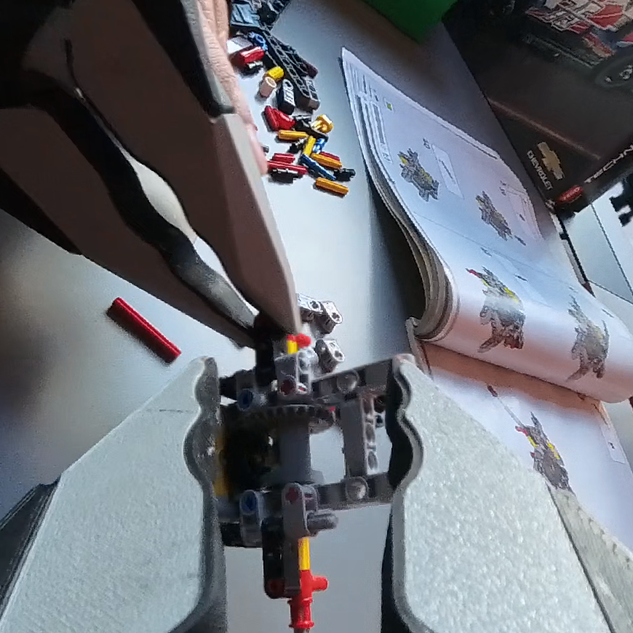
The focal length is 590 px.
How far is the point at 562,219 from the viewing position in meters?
0.609

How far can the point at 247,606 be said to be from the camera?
0.185 metres

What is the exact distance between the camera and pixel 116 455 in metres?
0.096

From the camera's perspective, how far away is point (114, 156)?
185 mm

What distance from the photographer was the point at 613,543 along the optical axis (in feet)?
0.261

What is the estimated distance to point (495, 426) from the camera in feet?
1.072
